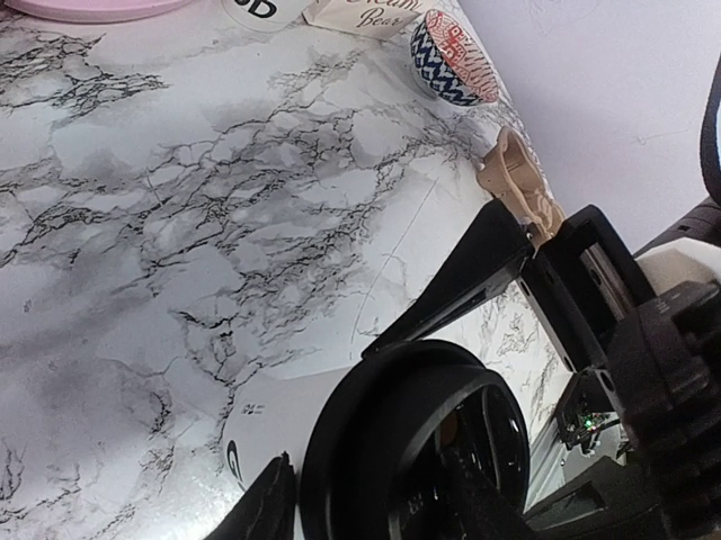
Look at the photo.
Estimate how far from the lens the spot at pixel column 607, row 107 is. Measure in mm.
519 millimetres
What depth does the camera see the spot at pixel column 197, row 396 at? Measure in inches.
6.4 inches
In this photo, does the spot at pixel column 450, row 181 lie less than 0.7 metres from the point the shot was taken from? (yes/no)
Yes
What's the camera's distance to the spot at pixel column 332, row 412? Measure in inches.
3.5 inches
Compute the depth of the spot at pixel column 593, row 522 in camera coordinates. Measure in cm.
10.1 centimetres
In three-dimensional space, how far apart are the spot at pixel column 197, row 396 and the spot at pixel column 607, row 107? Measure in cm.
70.1 centimetres
